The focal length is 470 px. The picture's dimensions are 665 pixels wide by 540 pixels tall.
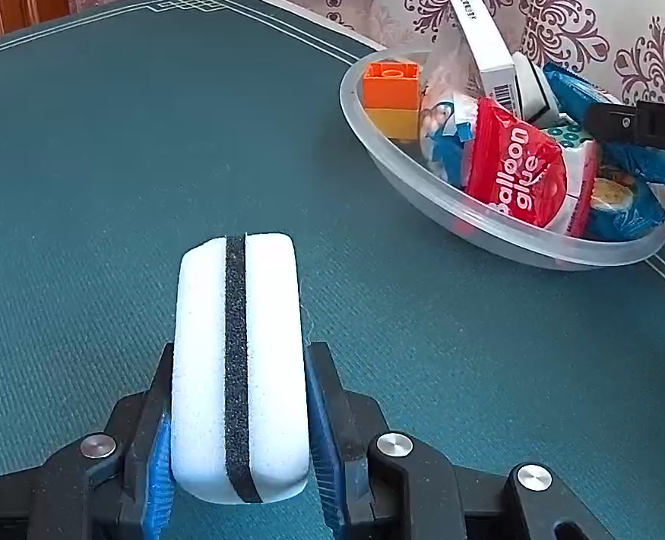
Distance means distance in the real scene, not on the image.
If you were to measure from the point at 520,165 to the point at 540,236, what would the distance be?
0.040 m

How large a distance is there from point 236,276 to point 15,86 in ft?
1.051

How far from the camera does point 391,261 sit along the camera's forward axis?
219 millimetres

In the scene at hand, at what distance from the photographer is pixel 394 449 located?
82 millimetres

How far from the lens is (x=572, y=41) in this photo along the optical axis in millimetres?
304

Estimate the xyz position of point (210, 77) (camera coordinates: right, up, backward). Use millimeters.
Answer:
(-88, 144, -318)

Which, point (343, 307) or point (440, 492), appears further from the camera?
point (343, 307)

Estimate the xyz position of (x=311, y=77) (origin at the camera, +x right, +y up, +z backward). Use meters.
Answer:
(-0.012, 0.146, -0.336)

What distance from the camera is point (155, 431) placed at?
0.269 feet

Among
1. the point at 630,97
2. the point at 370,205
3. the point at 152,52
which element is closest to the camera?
the point at 370,205

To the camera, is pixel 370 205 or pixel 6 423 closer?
pixel 6 423

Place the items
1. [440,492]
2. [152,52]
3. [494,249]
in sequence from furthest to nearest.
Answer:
[152,52] → [494,249] → [440,492]

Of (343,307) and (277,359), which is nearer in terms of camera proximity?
(277,359)

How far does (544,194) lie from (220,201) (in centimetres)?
16.3

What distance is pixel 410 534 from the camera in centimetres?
6.3

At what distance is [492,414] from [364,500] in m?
0.115

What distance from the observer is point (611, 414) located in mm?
177

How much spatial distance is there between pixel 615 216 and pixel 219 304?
0.660ft

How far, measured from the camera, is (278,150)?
0.870ft

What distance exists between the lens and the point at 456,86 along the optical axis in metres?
0.250

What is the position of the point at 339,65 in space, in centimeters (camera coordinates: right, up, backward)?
(1.0, 16.6, -35.9)

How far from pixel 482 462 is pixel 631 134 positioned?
167 millimetres

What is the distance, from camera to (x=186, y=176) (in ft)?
0.783
